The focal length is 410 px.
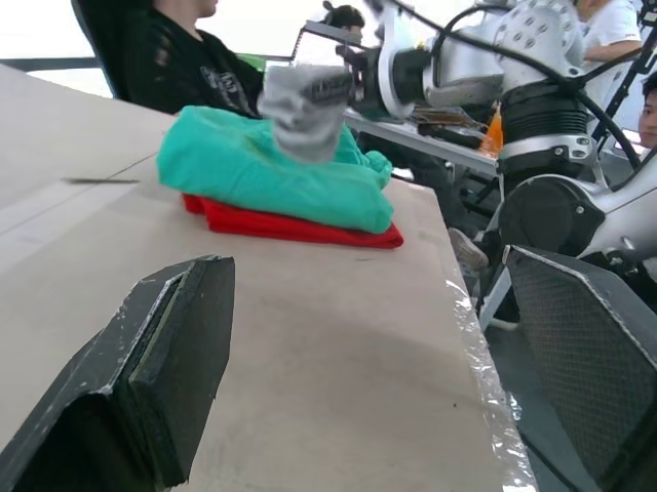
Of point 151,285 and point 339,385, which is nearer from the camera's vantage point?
point 151,285

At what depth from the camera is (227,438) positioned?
0.674 ft

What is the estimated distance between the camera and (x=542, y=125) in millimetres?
296

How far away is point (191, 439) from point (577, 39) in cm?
35.0

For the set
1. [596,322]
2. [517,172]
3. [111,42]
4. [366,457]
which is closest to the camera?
[596,322]

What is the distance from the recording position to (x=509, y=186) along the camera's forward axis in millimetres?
331

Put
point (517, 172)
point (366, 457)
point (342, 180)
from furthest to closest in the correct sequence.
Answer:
1. point (342, 180)
2. point (517, 172)
3. point (366, 457)

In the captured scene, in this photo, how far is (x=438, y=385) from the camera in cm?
27.2

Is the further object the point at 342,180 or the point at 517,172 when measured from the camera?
the point at 342,180

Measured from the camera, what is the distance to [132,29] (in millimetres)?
914

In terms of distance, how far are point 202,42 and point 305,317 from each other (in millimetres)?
1016

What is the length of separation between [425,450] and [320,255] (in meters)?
0.209

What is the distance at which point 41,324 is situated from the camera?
0.245 meters

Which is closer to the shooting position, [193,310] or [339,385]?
[193,310]

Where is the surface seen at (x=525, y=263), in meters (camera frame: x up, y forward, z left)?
(-0.004, 0.093, -0.045)

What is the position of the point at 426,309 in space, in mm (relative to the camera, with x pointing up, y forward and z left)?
(-56, 350, -84)

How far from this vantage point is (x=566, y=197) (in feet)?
0.928

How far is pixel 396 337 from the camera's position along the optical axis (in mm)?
308

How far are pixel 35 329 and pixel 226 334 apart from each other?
0.214 m

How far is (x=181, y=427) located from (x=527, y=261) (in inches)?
3.09

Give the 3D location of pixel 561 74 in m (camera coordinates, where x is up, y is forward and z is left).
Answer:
(0.120, 0.283, -0.164)

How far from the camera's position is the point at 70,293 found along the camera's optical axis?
0.274m

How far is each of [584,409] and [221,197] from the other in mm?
354
